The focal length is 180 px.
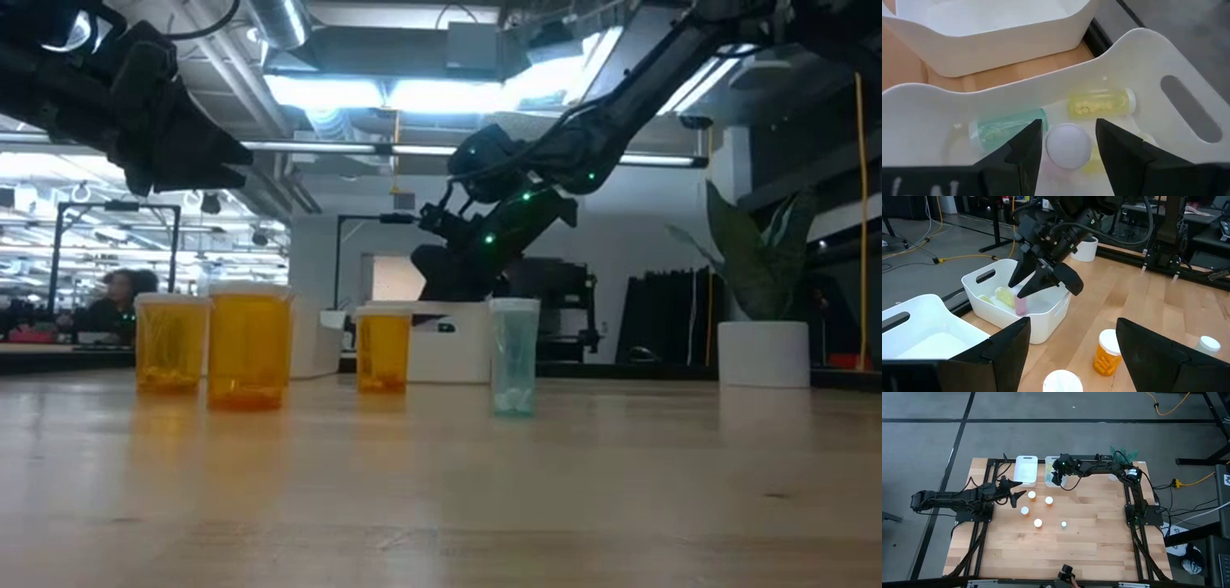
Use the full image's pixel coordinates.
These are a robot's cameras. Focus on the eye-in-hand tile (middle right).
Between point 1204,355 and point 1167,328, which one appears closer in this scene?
point 1204,355

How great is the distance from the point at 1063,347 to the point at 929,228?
4302mm

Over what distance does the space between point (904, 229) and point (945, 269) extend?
1984 mm

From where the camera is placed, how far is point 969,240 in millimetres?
3145

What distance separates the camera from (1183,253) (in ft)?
2.014

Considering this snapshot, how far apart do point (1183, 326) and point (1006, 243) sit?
3193 mm

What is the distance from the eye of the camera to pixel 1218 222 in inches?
40.16

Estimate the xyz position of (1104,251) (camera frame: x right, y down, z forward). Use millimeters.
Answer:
(196, -171, 719)

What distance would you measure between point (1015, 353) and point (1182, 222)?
66.2 centimetres

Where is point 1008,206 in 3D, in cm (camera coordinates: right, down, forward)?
(-59.2, -109.5, 223.8)

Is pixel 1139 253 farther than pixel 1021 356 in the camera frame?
Yes

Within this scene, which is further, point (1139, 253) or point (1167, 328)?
point (1139, 253)

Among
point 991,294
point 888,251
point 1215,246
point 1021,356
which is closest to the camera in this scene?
point 1021,356

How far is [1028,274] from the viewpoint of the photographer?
365 mm

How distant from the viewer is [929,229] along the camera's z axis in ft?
11.347

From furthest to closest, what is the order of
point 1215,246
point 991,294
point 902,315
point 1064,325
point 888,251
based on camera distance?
point 888,251 → point 1215,246 → point 991,294 → point 1064,325 → point 902,315

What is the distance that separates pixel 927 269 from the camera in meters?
2.242

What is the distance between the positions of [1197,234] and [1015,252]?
8.242ft

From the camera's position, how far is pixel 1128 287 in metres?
0.524

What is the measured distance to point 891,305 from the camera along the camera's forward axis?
163.9 cm

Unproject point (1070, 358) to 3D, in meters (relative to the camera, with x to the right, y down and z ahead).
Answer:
(0.025, 0.110, 0.303)

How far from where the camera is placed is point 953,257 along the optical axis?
8.351ft

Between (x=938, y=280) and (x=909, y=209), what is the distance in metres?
2.644
